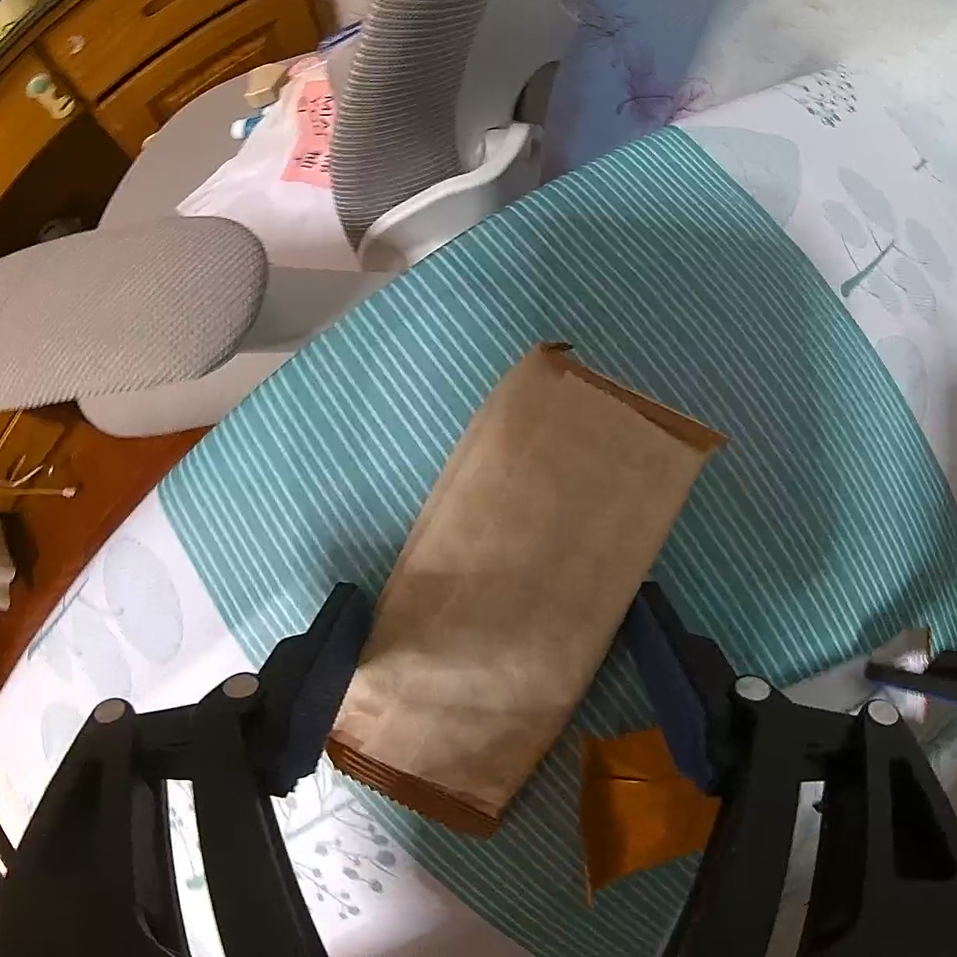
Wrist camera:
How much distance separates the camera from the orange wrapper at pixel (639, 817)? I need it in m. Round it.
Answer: Approx. 0.09 meters.
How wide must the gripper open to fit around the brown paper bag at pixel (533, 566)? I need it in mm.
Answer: Approx. 53 millimeters.
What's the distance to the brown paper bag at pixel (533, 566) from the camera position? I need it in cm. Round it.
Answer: Approx. 10 centimeters.
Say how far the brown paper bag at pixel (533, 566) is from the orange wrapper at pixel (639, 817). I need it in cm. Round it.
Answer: Approx. 7 centimeters.
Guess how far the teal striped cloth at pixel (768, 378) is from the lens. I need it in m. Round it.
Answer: Approx. 0.12 meters.
